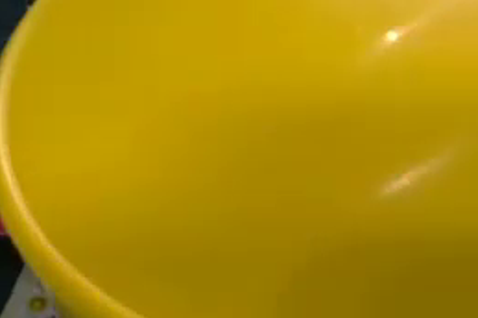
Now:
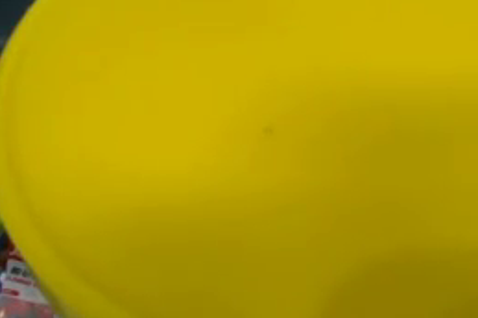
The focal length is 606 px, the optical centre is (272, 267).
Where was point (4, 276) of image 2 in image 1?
out of view
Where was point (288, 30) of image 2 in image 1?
out of view
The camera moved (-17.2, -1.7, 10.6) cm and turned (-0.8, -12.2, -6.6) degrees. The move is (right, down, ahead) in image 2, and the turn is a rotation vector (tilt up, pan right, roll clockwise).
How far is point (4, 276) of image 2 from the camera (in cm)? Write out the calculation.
In image 1: out of view, so can't triangulate
Depth ≈ 71.1 cm
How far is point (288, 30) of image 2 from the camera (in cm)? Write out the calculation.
In image 1: out of view, so can't triangulate
Depth ≈ 6.5 cm
